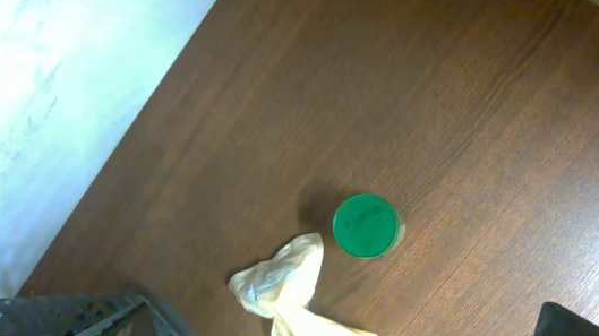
| the green-lidded jar at (365, 226) measured width | 2.8 inches |
| 3D dist the green-lidded jar at (365, 226) to the cream bag at (307, 312) | 4.6 inches |
